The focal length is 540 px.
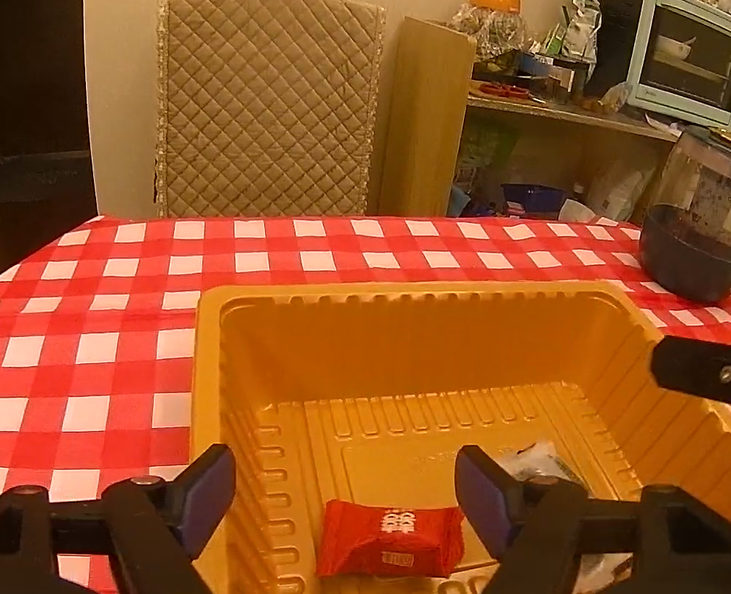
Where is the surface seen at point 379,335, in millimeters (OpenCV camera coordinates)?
(8, 22, 316)

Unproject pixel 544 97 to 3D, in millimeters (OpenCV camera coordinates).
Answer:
(364, -407, 1014)

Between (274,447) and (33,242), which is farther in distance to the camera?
(33,242)

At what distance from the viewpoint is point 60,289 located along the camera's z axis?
1.256 feet

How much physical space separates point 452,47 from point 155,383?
0.843m

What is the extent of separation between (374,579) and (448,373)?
0.478 feet

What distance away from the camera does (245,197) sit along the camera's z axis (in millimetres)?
1071

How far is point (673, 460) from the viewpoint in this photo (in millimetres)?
270

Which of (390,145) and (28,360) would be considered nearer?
(28,360)

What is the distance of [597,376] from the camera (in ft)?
1.123

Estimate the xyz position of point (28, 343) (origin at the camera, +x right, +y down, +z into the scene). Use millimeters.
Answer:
(-234, 30, 324)

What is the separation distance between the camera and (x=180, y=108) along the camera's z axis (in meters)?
0.944

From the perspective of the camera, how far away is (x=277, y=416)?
12.02 inches

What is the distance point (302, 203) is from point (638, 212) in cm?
82.7

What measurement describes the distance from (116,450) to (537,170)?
4.490 feet

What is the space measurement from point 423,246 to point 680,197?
0.260 m

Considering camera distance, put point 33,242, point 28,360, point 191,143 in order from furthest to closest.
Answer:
point 33,242 → point 191,143 → point 28,360

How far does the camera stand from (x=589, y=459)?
301 mm

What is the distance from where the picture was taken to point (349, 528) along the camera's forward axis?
0.224 metres

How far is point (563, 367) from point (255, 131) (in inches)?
32.68

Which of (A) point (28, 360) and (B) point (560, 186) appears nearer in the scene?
(A) point (28, 360)

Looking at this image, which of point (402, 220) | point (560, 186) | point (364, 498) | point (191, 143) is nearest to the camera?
point (364, 498)

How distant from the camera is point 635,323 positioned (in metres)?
0.320
